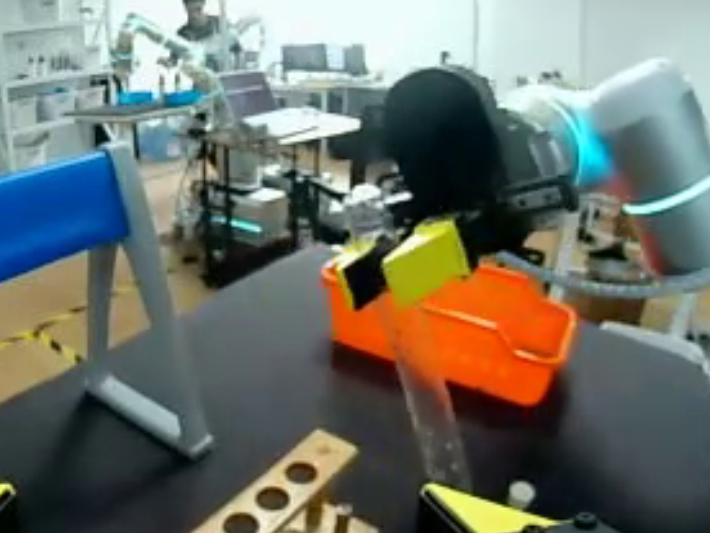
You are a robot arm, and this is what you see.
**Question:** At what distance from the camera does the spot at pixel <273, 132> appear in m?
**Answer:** 2.13

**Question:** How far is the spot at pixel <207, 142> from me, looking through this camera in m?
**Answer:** 2.15

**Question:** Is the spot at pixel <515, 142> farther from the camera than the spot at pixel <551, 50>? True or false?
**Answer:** false

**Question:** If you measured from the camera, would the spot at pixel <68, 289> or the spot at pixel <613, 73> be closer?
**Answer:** spot at pixel <68, 289>

